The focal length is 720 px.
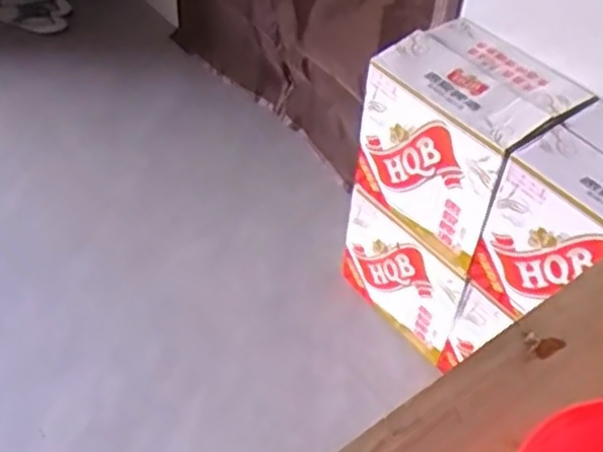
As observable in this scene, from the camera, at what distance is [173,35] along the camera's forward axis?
95.34 inches

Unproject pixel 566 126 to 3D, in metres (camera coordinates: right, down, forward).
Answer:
(0.409, -0.155, 1.120)

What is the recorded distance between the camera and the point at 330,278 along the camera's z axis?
1.621 metres

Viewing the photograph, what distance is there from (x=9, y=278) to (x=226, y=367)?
55.7cm

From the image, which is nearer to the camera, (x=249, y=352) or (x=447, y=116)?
(x=447, y=116)

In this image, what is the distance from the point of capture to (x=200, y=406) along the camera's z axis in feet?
4.800

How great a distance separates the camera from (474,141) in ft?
3.727

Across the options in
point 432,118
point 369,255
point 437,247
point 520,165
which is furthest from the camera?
point 369,255

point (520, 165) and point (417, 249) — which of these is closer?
point (520, 165)

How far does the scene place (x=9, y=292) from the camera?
5.303 ft

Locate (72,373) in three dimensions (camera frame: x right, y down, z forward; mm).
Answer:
(-486, 313, 1513)

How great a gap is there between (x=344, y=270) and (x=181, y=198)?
0.520 m

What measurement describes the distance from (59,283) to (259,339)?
0.496 meters

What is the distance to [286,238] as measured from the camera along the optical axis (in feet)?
5.644

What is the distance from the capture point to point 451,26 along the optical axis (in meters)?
1.315

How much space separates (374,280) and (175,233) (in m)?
0.542

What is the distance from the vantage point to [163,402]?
1.477 m

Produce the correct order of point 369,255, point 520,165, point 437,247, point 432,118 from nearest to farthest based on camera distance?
point 520,165
point 432,118
point 437,247
point 369,255

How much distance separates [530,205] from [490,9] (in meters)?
0.401

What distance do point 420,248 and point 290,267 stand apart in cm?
37.7

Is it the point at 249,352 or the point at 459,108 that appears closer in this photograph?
the point at 459,108

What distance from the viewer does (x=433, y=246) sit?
1.327 m

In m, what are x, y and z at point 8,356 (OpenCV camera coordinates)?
(-0.625, 0.278, 1.515)
